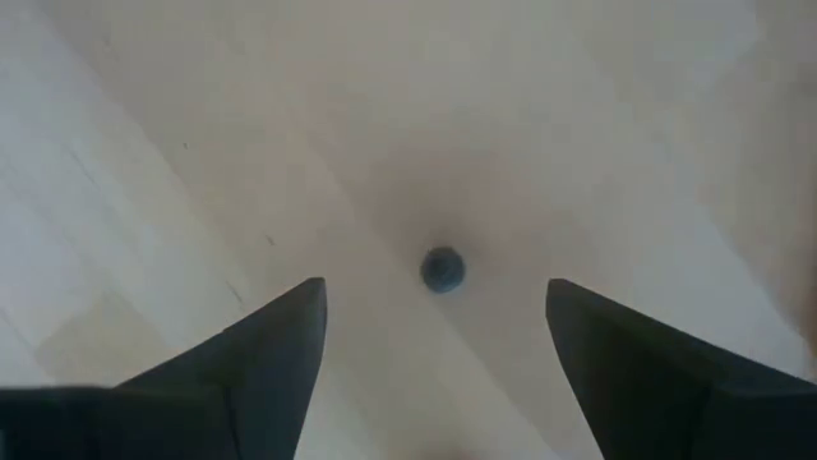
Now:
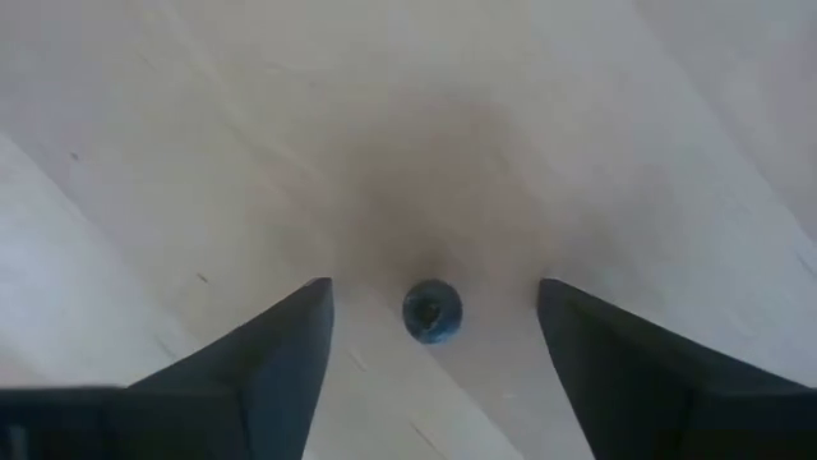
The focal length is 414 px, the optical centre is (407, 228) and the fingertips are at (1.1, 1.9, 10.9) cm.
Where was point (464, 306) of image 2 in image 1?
[467, 266]
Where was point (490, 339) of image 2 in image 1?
[485, 293]
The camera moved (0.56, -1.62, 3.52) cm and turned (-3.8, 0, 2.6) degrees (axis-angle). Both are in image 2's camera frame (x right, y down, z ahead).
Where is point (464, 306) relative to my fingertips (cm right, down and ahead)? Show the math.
Same point in image 1: (467, 266)
Lens distortion: small
Corrected for the turn = (467, 266) rotated by (3.8, 0, -2.6) degrees = (468, 236)
Shift in y = 236 - 306 = -70 px
Pixels from centre = 236 - 228 = 8 px
Depth = (focal length · move down - pixels from centre · move ahead) / shift = (414 · (-1.62) - 8 · 3.52) / (-70) = (-670.68 - 28.16) / (-70) = -698.84 / (-70) = 10.0 cm
Right of the camera = (x - centre x) · depth / focal length = (464 - 407) · 10.0 / 414 = 1.4 cm
Down from the camera = (y - centre y) · depth / focal length = (306 - 228) · 10.0 / 414 = 1.9 cm
Offset = (right, down, depth) - fingertips = (1.4, 1.9, 10.0) - (1.1, 1.9, 10.9) = (0.3, 0.0, -0.9) cm
Between the fingers? yes
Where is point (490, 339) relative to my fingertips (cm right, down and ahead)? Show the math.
Same point in image 1: (485, 293)
Lens distortion: small
Corrected for the turn = (485, 293) rotated by (3.8, 0, -2.6) degrees = (487, 262)
Shift in y = 262 - 339 = -77 px
Pixels from centre = 262 - 228 = 34 px
Depth = (focal length · move down - pixels from centre · move ahead) / shift = (414 · (-1.62) - 34 · 3.52) / (-77) = (-670.68 - 119.68) / (-77) = -790.36 / (-77) = 10.3 cm
Right of the camera = (x - centre x) · depth / focal length = (490 - 407) · 10.3 / 414 = 2.1 cm
Down from the camera = (y - centre y) · depth / focal length = (339 - 228) · 10.3 / 414 = 2.8 cm
Offset = (right, down, depth) - fingertips = (2.1, 2.8, 10.3) - (1.1, 1.9, 10.9) = (1.0, 0.9, -0.6) cm
Between the fingers? yes
